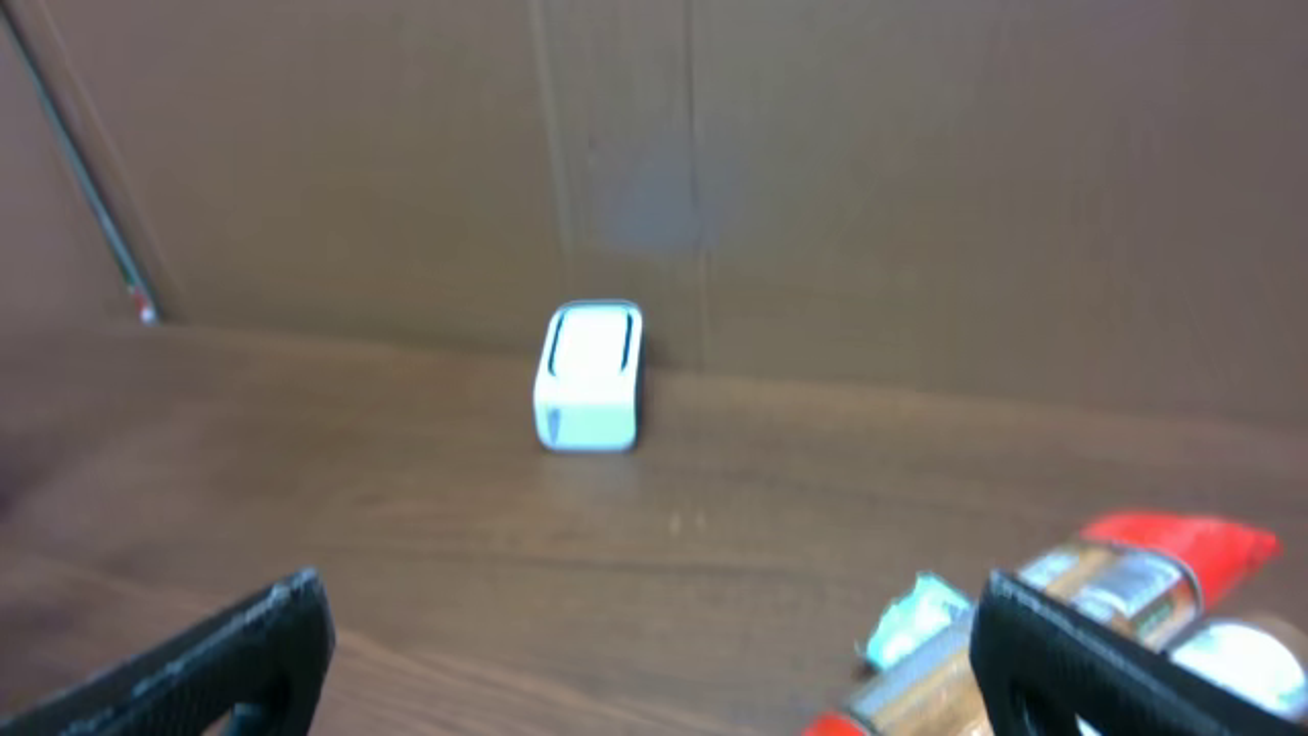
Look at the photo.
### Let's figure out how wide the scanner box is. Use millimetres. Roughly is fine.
About 95mm.

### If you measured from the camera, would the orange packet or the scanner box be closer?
The orange packet is closest.

